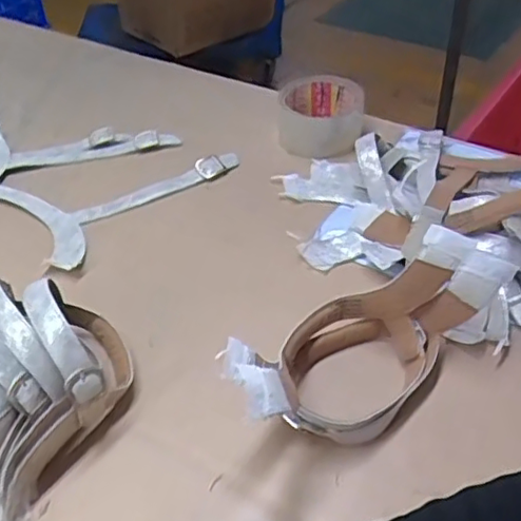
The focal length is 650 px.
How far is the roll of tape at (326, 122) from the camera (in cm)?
70.1
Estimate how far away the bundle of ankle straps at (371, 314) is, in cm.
43.8
